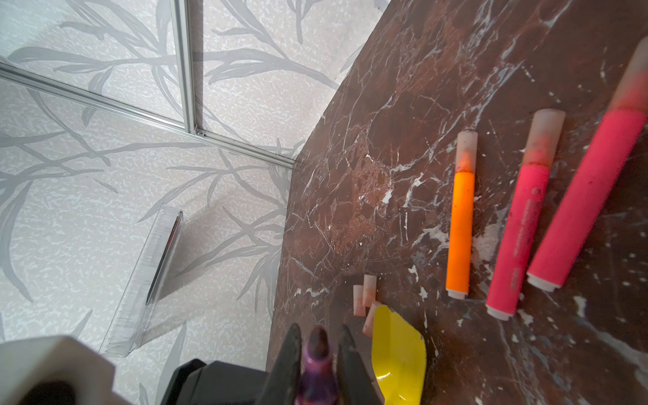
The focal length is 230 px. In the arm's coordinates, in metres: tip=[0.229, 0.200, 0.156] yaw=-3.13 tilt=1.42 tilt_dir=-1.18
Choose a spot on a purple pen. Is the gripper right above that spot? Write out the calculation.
Purple pen: at (318, 365)
Where the gripper would land: (535, 355)
Gap right in the picture ≈ 0.021 m (measured in the arm's xy plane; from this camera angle, the point appears left of the landing spot)
Gap up in the picture ≈ -0.012 m
Picture right, in the arm's axes = (cos(yaw), sin(yaw)) = (cos(-3.13), sin(-3.13)) = (-1.000, -0.012)
Picture up, in the arm's axes = (-sin(yaw), cos(yaw)) = (0.012, -1.000)
Move = gap right · picture right + gap up · picture up = 0.021 · (-1.000, -0.012) + (-0.012) · (0.012, -1.000) = (-0.021, 0.012) m
Goal = tip + move = (0.229, 0.200) + (-0.021, 0.012) = (0.208, 0.212) m
Length of the move = √((-0.021)² + 0.012²) = 0.024 m
Lined up (within 0.02 m)? 0.024 ≥ 0.02, so no
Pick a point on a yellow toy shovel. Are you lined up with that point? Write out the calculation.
Yellow toy shovel: at (395, 358)
Where the gripper would land: (535, 355)
Gap right in the picture ≈ -0.111 m
Gap up in the picture ≈ 0.011 m
Picture right, in the arm's axes = (cos(yaw), sin(yaw)) = (cos(-3.13), sin(-3.13)) = (-1.000, -0.012)
Picture up, in the arm's axes = (-sin(yaw), cos(yaw)) = (0.012, -1.000)
Move = gap right · picture right + gap up · picture up = -0.111 · (-1.000, -0.012) + 0.011 · (0.012, -1.000) = (0.111, -0.010) m
Goal = tip + move = (0.229, 0.200) + (0.111, -0.010) = (0.340, 0.190) m
Length of the move = √(0.111² + (-0.010)²) = 0.111 m
Lined up (within 0.02 m)? 0.111 ≥ 0.02, so no
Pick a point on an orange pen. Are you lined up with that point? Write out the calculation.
Orange pen: at (463, 216)
Where the gripper would land: (535, 355)
Gap right in the picture ≈ 0.005 m (measured in the arm's xy plane; from this camera angle, the point appears left of the landing spot)
Gap up in the picture ≈ 0.091 m
Picture right, in the arm's axes = (cos(yaw), sin(yaw)) = (cos(-3.13), sin(-3.13)) = (-1.000, -0.012)
Picture up, in the arm's axes = (-sin(yaw), cos(yaw)) = (0.012, -1.000)
Move = gap right · picture right + gap up · picture up = 0.005 · (-1.000, -0.012) + 0.091 · (0.012, -1.000) = (-0.004, -0.091) m
Goal = tip + move = (0.229, 0.200) + (-0.004, -0.091) = (0.225, 0.109) m
Length of the move = √((-0.004)² + (-0.091)²) = 0.091 m
Lined up (within 0.02 m)? 0.091 ≥ 0.02, so no
